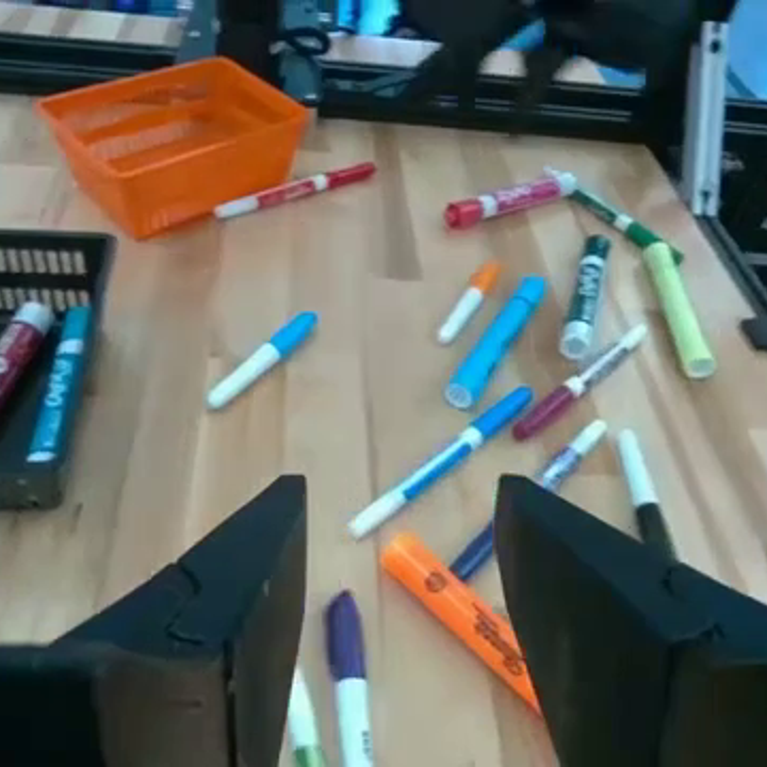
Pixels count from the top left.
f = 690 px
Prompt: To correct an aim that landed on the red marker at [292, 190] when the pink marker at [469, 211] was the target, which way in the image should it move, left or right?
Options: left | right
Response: right

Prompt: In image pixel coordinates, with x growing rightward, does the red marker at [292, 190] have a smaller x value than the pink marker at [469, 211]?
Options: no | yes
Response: yes

